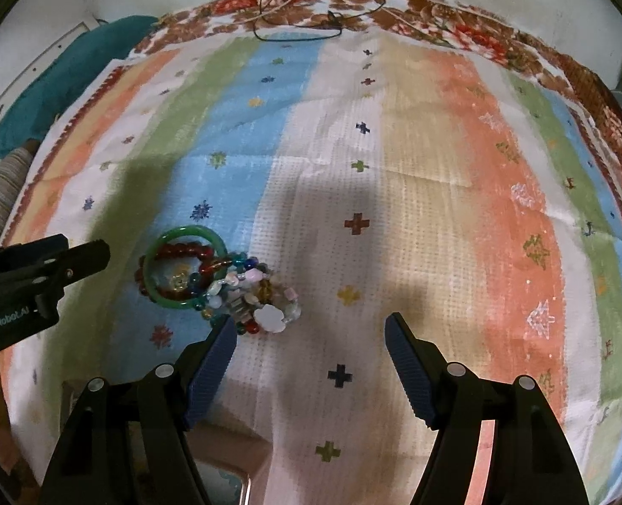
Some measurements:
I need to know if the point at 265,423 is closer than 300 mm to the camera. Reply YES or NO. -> YES
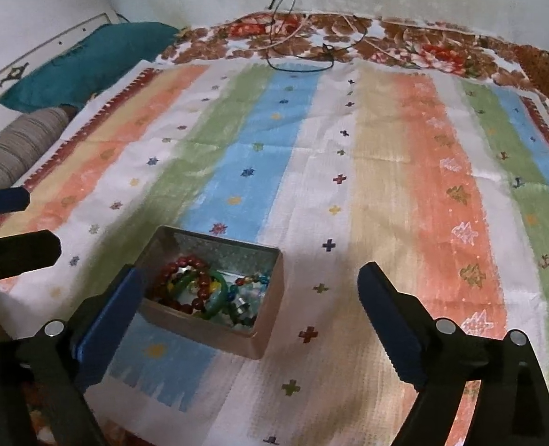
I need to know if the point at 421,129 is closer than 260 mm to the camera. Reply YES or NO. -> NO
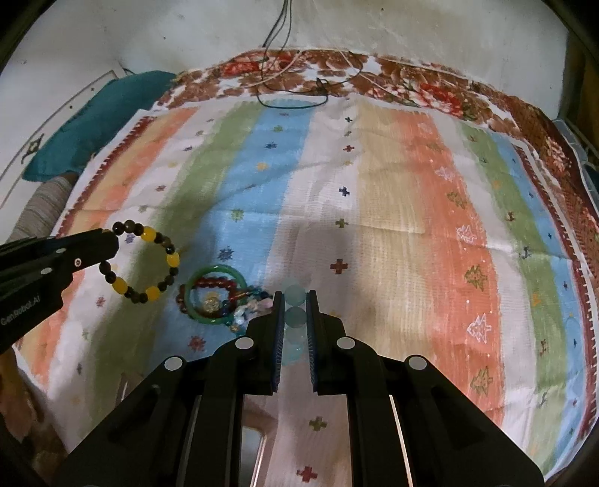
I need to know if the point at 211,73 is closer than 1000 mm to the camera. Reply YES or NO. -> YES
